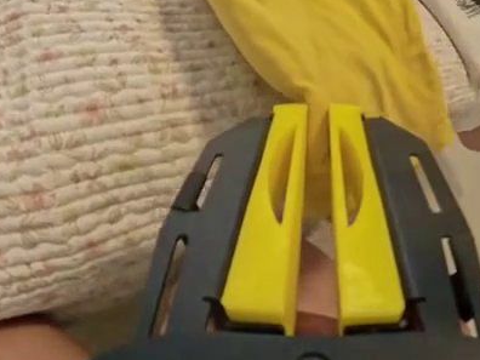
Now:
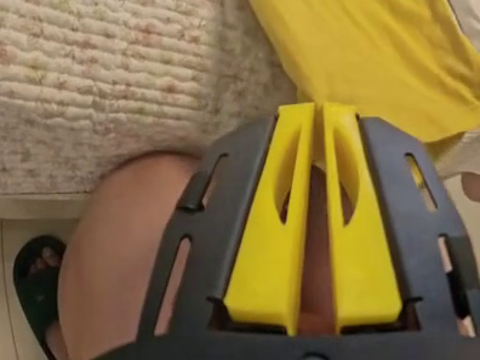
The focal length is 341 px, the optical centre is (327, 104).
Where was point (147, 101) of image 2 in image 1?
out of view
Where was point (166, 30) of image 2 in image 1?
out of view
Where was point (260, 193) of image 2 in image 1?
moved
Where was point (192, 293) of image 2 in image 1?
on the gripper
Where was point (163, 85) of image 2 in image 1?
out of view
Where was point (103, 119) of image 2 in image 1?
out of view
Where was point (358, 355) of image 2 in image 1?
on the gripper
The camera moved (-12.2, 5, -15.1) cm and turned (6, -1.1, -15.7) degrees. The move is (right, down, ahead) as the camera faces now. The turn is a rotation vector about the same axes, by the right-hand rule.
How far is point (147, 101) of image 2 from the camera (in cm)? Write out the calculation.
In image 1: out of view, so can't triangulate
Depth ≈ 21.6 cm
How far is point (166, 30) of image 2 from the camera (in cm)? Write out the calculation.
In image 1: out of view, so can't triangulate
Depth ≈ 22.2 cm
